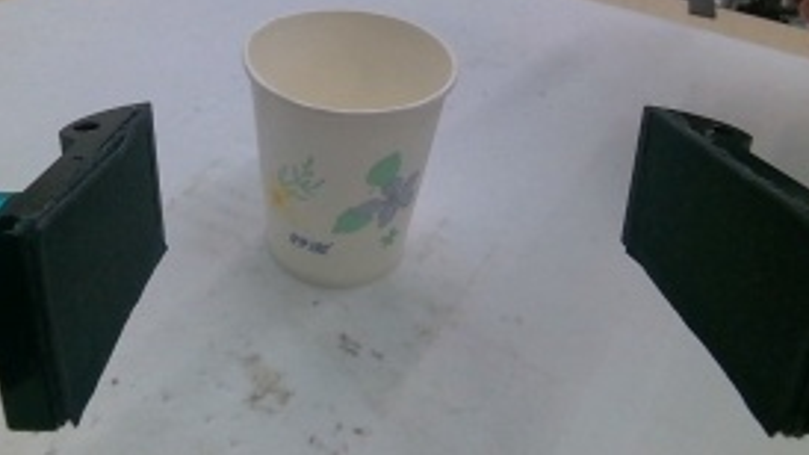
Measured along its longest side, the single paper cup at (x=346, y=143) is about 100 mm.
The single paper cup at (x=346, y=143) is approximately 57 mm in width.
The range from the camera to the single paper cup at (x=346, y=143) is 194 mm.
